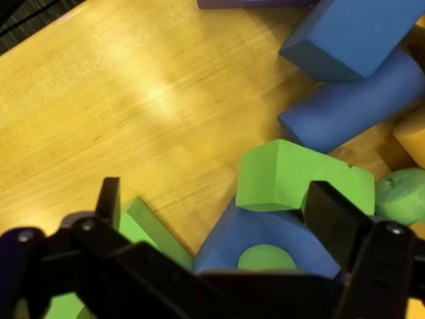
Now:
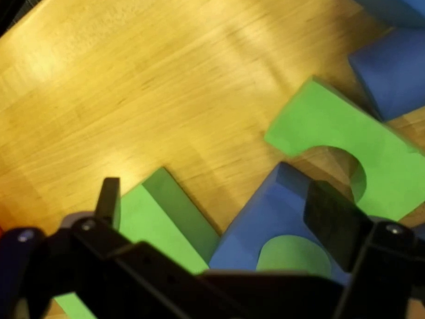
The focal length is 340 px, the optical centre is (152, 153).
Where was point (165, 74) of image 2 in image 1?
[140, 114]
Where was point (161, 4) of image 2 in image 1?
[137, 55]
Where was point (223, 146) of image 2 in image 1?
[193, 175]
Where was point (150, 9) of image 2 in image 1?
[126, 59]
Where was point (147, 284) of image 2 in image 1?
on the gripper
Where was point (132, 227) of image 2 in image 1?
hidden
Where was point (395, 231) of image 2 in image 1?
on the gripper
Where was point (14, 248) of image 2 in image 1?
on the gripper
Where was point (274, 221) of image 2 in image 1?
[248, 233]
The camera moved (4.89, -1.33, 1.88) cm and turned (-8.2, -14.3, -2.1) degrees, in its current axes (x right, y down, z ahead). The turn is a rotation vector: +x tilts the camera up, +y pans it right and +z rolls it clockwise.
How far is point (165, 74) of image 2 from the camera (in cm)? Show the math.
In image 1: (140, 114)
Lens distortion: small
With the camera's turn undone = (140, 114) rotated by (8.2, 14.3, 2.1) degrees = (229, 63)
Disparity in x = 229 − 165 = 64 px
Pixels from centre = 229 − 152 = 77 px
Depth = (focal length × move right − pixels from centre × move ahead) ÷ disparity = (340 × 4.89 − 77 × 1.88) ÷ 64 = (1662.6 − 144.76) ÷ 64 = 1517.84 ÷ 64 = 23.7 cm
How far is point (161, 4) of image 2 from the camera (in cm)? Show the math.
In image 1: (137, 55)
Lens distortion: small
With the camera's turn undone = (137, 55) rotated by (8.2, 14.3, 2.1) degrees = (229, -2)
Disparity in x = 229 − 161 = 68 px
Pixels from centre = 229 − 152 = 77 px
Depth = (focal length × move right − pixels from centre × move ahead) ÷ disparity = (340 × 4.89 − 77 × 1.88) ÷ 68 = (1662.6 − 144.76) ÷ 68 = 1517.84 ÷ 68 = 22.3 cm
